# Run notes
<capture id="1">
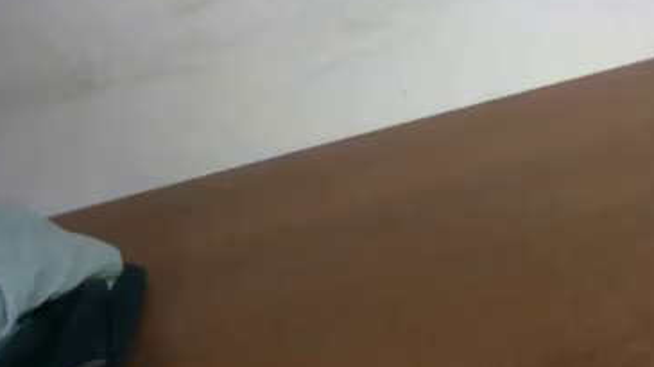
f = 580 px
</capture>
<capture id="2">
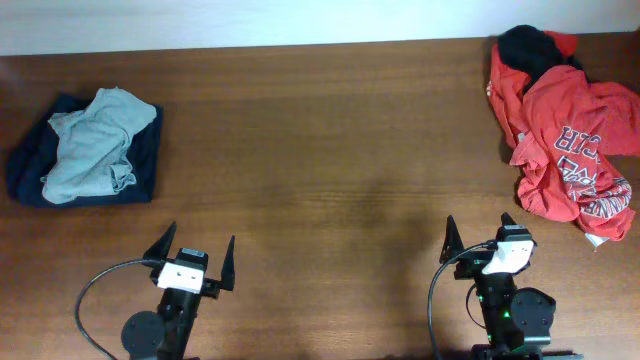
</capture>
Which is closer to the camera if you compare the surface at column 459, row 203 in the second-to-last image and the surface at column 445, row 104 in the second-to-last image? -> Should be the surface at column 459, row 203 in the second-to-last image.
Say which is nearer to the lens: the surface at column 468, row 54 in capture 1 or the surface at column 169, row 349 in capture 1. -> Looks like the surface at column 169, row 349 in capture 1.
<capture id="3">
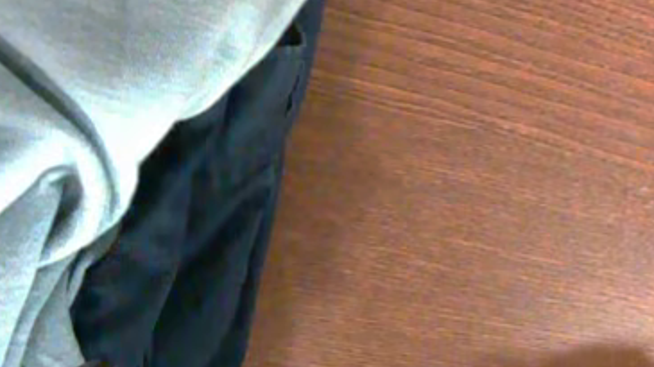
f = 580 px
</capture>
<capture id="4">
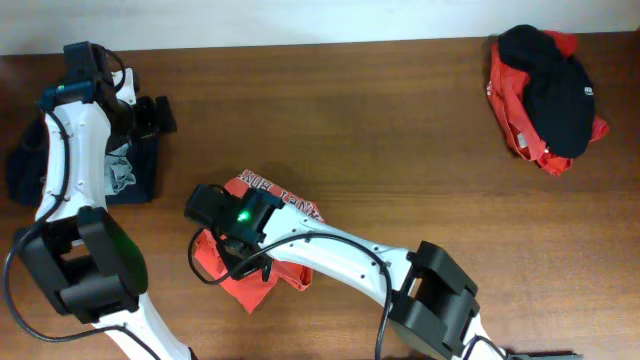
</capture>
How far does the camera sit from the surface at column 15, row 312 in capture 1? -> It's about 0.354 metres away.
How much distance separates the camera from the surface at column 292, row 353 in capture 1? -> Somewhere near 0.366 metres.
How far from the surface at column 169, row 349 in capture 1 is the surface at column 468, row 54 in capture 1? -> Roughly 0.420 metres.
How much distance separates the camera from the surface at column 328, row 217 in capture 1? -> Maybe 0.500 metres.
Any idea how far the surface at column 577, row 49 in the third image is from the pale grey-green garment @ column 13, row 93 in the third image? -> ~0.187 metres
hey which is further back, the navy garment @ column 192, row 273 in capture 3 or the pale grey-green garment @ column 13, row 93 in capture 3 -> the navy garment
